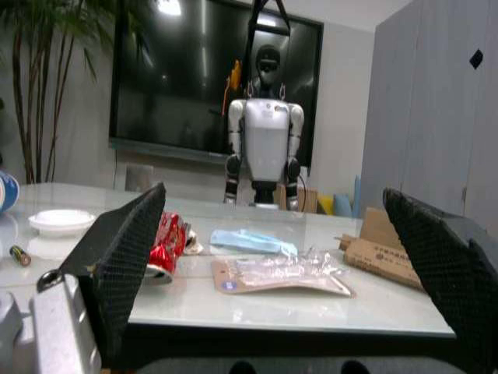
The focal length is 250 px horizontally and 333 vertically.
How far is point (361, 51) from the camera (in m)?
2.72
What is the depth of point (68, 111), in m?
2.38
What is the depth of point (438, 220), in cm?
8.7
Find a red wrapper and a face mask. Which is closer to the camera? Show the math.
Red wrapper: pixel (165, 245), depth: about 28.0 cm
Face mask: pixel (253, 242), depth: about 46.9 cm
Depths: 28.0 < 46.9
Closer: red wrapper
